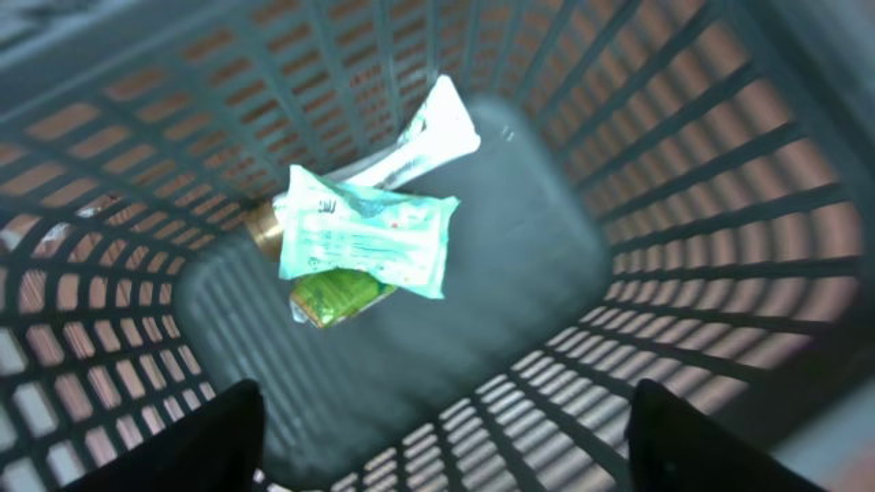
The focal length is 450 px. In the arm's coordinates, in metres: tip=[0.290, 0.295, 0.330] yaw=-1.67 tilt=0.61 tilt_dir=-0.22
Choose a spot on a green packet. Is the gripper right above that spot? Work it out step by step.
Green packet: pixel (335, 293)
Where the gripper would land: (409, 336)
Error right in the picture: about -0.059 m
Error up in the picture: about 0.035 m
Picture right, in the arm's axes = (cos(yaw), sin(yaw)) = (cos(-1.67), sin(-1.67)) = (-0.099, -0.995)
Picture up, in the arm's axes = (-sin(yaw), cos(yaw)) = (0.995, -0.099)
Move = error right * picture right + error up * picture up = -0.059 * (-0.099, -0.995) + 0.035 * (0.995, -0.099) = (0.041, 0.055) m
Goal = tip + move = (0.290, 0.295) + (0.041, 0.055) = (0.331, 0.350) m
Distance to move = sqrt(0.041^2 + 0.055^2) = 0.069 m
Lined up (within 0.02 m)? 0.069 >= 0.02, so no
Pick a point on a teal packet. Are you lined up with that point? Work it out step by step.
Teal packet: pixel (360, 227)
Where the gripper would land: (409, 336)
Error right in the picture: about -0.039 m
Error up in the picture: about 0.084 m
Picture right, in the arm's axes = (cos(yaw), sin(yaw)) = (cos(-1.67), sin(-1.67)) = (-0.099, -0.995)
Picture up, in the arm's axes = (-sin(yaw), cos(yaw)) = (0.995, -0.099)
Move = error right * picture right + error up * picture up = -0.039 * (-0.099, -0.995) + 0.084 * (0.995, -0.099) = (0.087, 0.030) m
Goal = tip + move = (0.290, 0.295) + (0.087, 0.030) = (0.377, 0.325) m
Distance to move = sqrt(0.087^2 + 0.030^2) = 0.092 m
Lined up (within 0.02 m)? 0.092 >= 0.02, so no
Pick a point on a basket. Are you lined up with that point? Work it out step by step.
Basket: pixel (661, 230)
Where the gripper would land: (409, 336)
Error right in the picture: about 0.186 m
Error up in the picture: about 0.083 m
Picture right, in the arm's axes = (cos(yaw), sin(yaw)) = (cos(-1.67), sin(-1.67)) = (-0.099, -0.995)
Picture up, in the arm's axes = (-sin(yaw), cos(yaw)) = (0.995, -0.099)
Move = error right * picture right + error up * picture up = 0.186 * (-0.099, -0.995) + 0.083 * (0.995, -0.099) = (0.064, -0.193) m
Goal = tip + move = (0.290, 0.295) + (0.064, -0.193) = (0.354, 0.102) m
Distance to move = sqrt(0.064^2 + (-0.193)^2) = 0.203 m
Lined up (within 0.02 m)? 0.203 >= 0.02, so no
